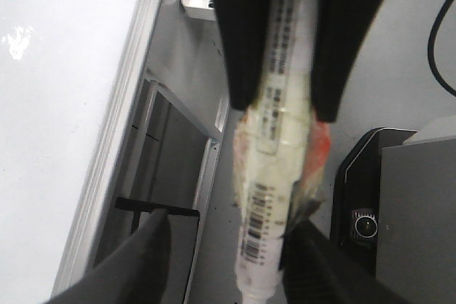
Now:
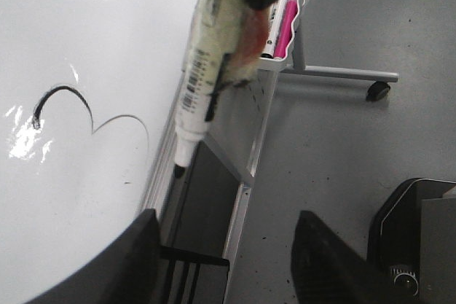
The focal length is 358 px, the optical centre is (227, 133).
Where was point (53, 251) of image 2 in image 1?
[5, 206]
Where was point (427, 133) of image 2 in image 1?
[392, 84]
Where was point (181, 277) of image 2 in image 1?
hidden
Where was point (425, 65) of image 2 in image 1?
[392, 16]
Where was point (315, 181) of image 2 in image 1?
hidden
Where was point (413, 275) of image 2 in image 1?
[373, 218]
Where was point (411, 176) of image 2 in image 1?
[374, 126]
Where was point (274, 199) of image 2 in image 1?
hidden
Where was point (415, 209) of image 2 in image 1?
[377, 157]
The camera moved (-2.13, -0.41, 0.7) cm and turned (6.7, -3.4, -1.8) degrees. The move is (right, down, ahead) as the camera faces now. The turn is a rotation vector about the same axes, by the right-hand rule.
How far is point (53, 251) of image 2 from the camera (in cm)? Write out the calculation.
Match in image 1: (5, 206)
Lens distortion: small
With the camera's turn undone = (5, 206) rotated by (-6.7, 3.4, 1.8) degrees = (25, 241)
Disparity in x = 25 - 53 = -28 px
Pixels from centre = 25 - 227 = -202 px
Depth = (focal length · move right - pixels from centre · move ahead) / disparity = (358 · (-2.13) - (-202) · 0.7) / (-28) = (-762.54 - (-141.4)) / (-28) = -621.14 / (-28) = 22.2 cm
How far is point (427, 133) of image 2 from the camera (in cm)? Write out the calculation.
Match in image 1: (392, 84)
Lens distortion: small
With the camera's turn undone = (392, 84) rotated by (-6.7, 3.4, 1.8) degrees = (418, 131)
Disparity in x = 418 - 427 = -9 px, too small to triangulate
Depth ≈ 103.4 cm
